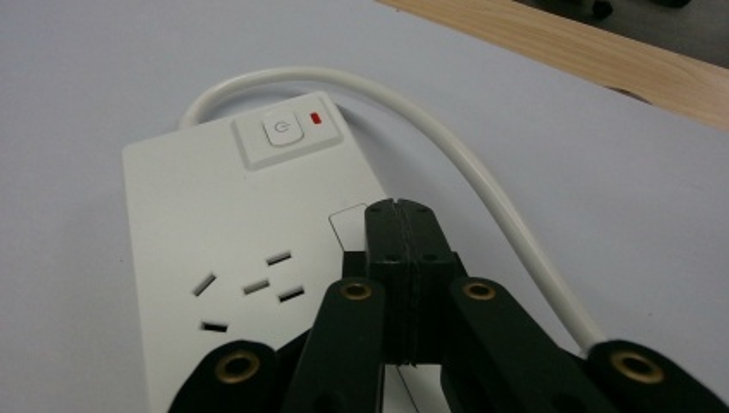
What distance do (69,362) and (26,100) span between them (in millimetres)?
148

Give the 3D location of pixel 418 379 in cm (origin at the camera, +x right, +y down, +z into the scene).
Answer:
(1.2, 3.6, 7.8)

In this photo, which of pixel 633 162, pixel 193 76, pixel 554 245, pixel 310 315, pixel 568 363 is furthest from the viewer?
pixel 193 76

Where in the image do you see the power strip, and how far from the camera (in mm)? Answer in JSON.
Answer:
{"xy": [224, 258], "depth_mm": 116}

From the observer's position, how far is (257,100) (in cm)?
19.2

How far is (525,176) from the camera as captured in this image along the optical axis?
0.552 ft

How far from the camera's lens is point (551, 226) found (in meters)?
0.15

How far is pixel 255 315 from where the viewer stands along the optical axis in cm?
10.7

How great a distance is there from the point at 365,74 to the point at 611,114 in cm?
13.0

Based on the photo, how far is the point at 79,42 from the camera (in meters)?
0.22

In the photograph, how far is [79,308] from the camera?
0.431 feet

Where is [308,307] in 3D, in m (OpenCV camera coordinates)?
(-0.016, 0.029, 0.108)

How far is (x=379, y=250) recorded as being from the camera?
80mm

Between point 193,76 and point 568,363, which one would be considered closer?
point 568,363

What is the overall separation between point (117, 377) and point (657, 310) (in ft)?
0.61

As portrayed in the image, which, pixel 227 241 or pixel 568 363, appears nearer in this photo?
pixel 568 363

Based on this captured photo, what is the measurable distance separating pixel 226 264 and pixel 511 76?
179 millimetres

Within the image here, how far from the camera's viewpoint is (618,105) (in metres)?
0.20
